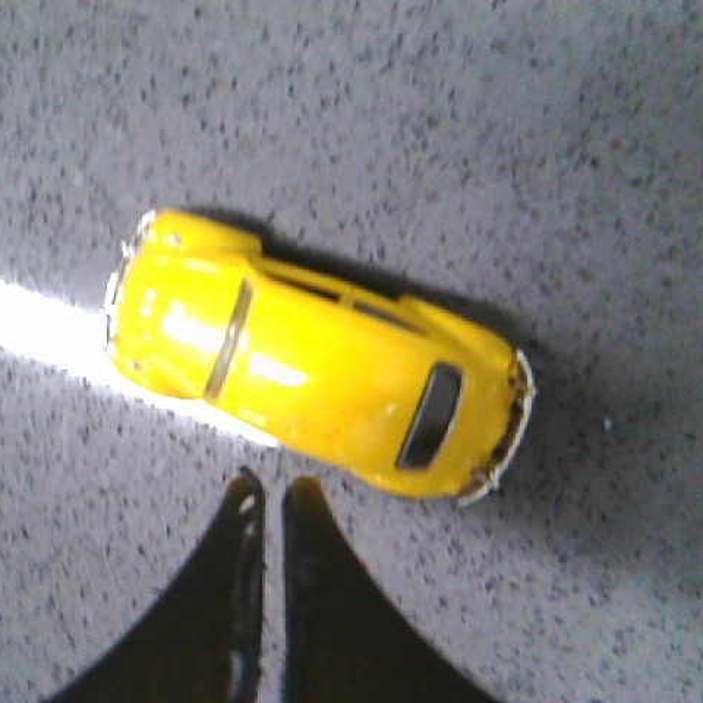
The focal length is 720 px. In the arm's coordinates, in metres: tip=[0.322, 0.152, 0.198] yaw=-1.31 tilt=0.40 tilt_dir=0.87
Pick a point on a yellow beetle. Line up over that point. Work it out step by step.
Yellow beetle: at (400, 391)
Spot straight below the gripper: (318, 467)
Offset right in the image ≈ 0.019 m
Offset up in the image ≈ 0.018 m
Image right, in the arm's axes = (cos(yaw), sin(yaw)) = (cos(-1.31), sin(-1.31)) = (0.258, -0.966)
Image up, in the arm's axes = (-sin(yaw), cos(yaw)) = (0.966, 0.258)
Move = offset right × image right + offset up × image up = 0.019 × (0.258, -0.966) + 0.018 × (0.966, 0.258) = (0.022, -0.014) m
Goal = tip + move = (0.322, 0.152) + (0.022, -0.014) = (0.344, 0.138) m
Length of the move = √(0.022² + (-0.014)²) = 0.026 m
Lined up before the move (within 0.02 m)? 0.026 ≥ 0.02, so no
